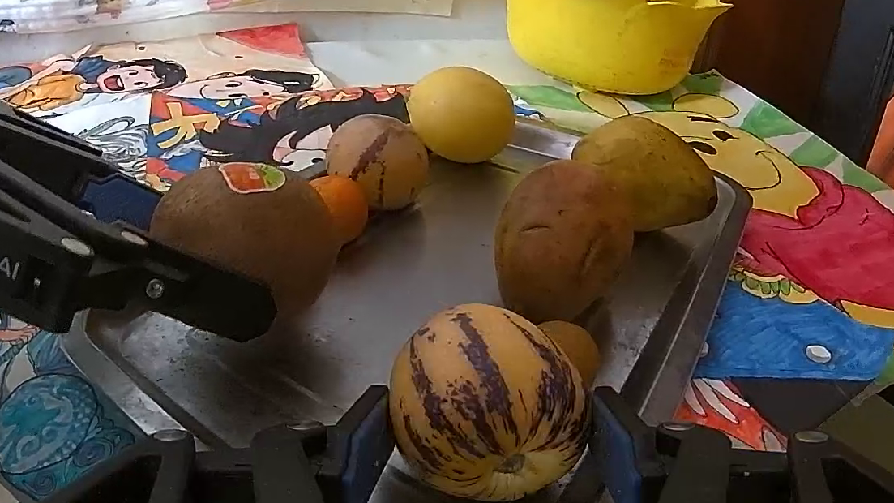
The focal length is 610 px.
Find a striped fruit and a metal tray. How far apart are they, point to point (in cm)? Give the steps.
Striped fruit: pixel (486, 398), depth ≈ 12.2 cm
Metal tray: pixel (424, 260), depth ≈ 26.1 cm
Offset across the image ≈ 3.9 cm
Depth offset = 26.1 - 12.2 = 13.9 cm
Straight-line distance = √(offset across the image² + depth offset²) = √(3.9² + 13.9²) = 14.4 cm
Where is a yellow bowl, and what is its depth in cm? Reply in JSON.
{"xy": [590, 32], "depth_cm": 44.1}
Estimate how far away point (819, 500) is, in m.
0.064
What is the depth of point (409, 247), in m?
0.267
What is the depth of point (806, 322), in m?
0.229
